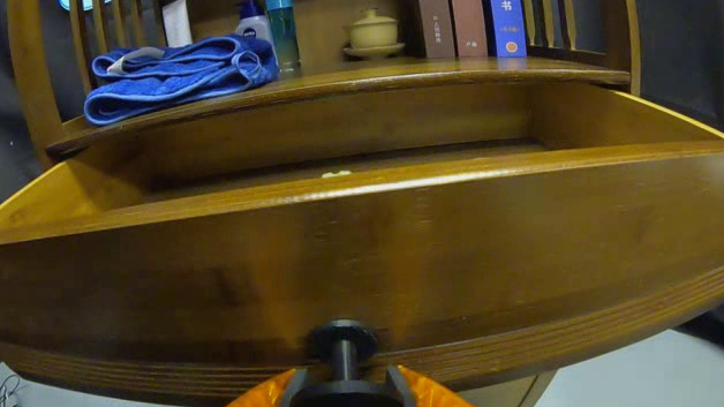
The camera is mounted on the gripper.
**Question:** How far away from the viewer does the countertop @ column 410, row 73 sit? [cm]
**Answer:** 27.3 cm.

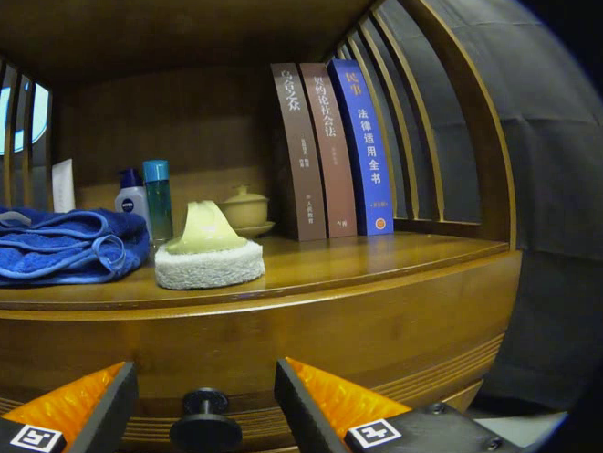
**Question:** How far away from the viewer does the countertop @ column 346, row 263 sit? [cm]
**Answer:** 22.0 cm.

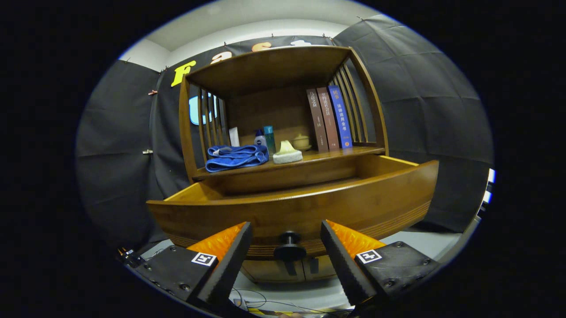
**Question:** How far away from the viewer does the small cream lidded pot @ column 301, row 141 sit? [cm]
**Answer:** 56.6 cm.

